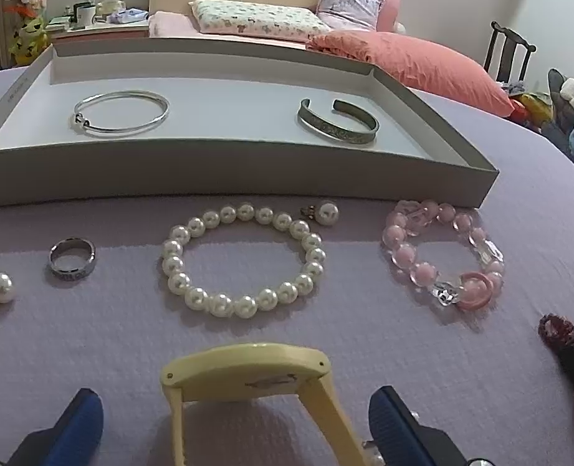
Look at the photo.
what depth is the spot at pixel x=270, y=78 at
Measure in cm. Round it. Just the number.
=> 36
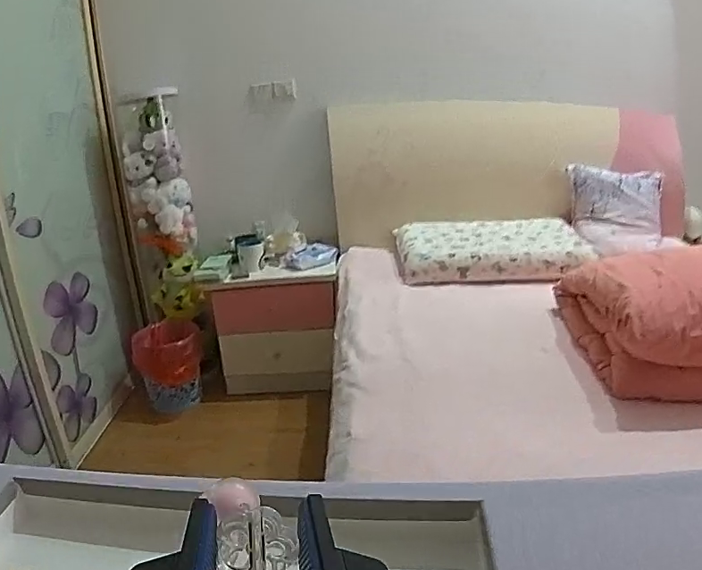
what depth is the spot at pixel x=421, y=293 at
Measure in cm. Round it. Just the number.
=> 168
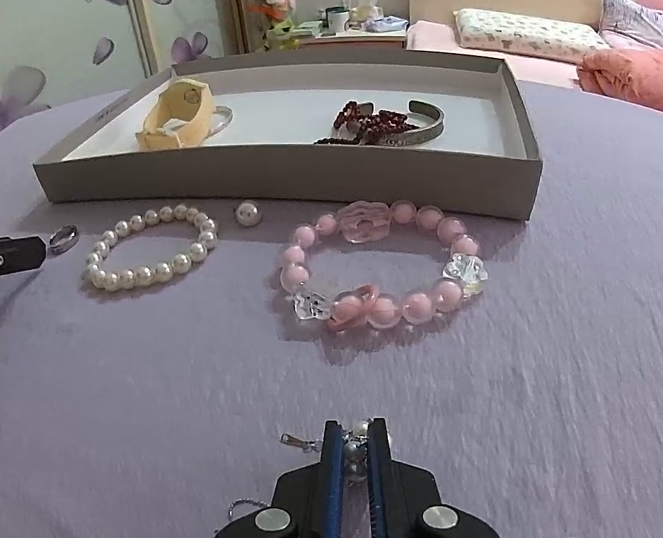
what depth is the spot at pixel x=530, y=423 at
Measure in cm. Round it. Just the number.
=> 13
